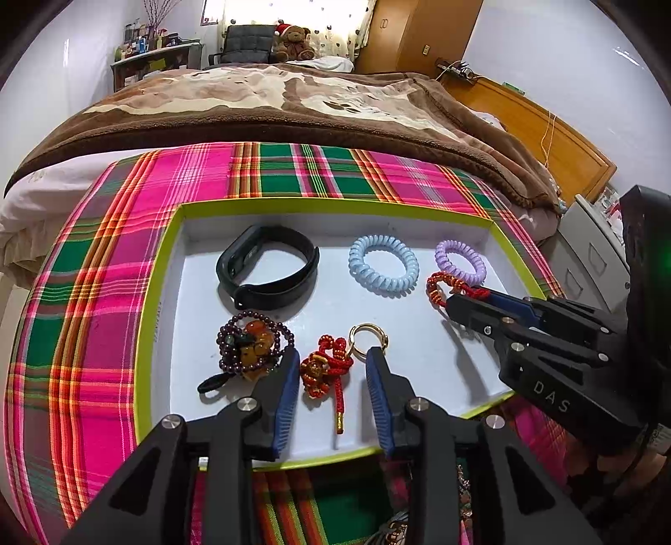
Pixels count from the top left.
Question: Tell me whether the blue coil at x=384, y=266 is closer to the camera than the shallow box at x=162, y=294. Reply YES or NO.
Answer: NO.

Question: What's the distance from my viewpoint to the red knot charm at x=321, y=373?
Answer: About 11.5 cm.

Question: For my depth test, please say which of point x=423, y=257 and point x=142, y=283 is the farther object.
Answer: Point x=423, y=257.

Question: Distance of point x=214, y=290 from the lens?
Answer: About 14.7 cm.

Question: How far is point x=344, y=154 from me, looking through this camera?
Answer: About 29.1 cm.

